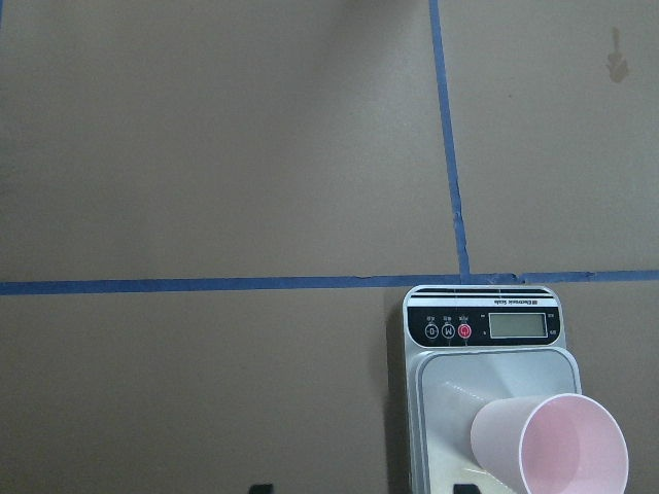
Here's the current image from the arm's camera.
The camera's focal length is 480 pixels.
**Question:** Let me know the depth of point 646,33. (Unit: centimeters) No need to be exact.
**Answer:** 54 cm.

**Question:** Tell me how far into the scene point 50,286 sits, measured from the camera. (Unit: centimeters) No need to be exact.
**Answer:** 36 cm.

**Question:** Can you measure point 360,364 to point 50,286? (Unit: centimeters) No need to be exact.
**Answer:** 25 cm.

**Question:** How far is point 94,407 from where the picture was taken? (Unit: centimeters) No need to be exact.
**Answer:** 35 cm.

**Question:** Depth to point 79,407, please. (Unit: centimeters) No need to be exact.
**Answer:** 35 cm.

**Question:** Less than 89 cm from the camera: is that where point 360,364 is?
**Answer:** Yes.

